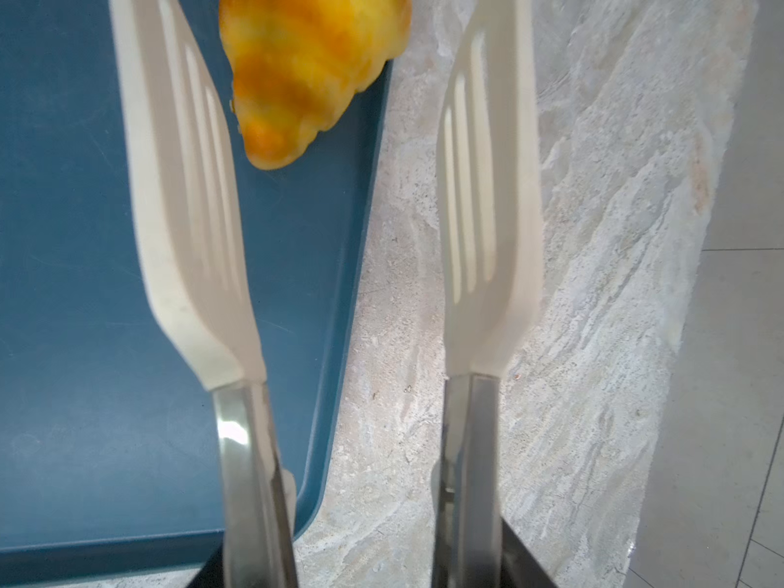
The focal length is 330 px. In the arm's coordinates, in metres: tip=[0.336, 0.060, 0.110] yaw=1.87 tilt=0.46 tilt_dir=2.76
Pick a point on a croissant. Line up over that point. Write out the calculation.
Croissant: at (313, 76)
Spot straight below the gripper: (309, 395)
Error right in the image ≈ -0.002 m
Error up in the image ≈ 0.133 m
Image right, in the arm's axes = (cos(yaw), sin(yaw)) = (cos(1.87), sin(1.87)) = (-0.295, 0.956)
Image up, in the arm's axes = (-sin(yaw), cos(yaw)) = (-0.956, -0.295)
Move = error right × image right + error up × image up = -0.002 × (-0.295, 0.956) + 0.133 × (-0.956, -0.295) = (-0.127, -0.041) m
New position = tip + move = (0.336, 0.060) + (-0.127, -0.041) = (0.209, 0.019) m
Length of the move = √((-0.127)² + (-0.041)²) = 0.133 m
Lined up to begin with (within 0.02 m)? 0.133 ≥ 0.02, so no
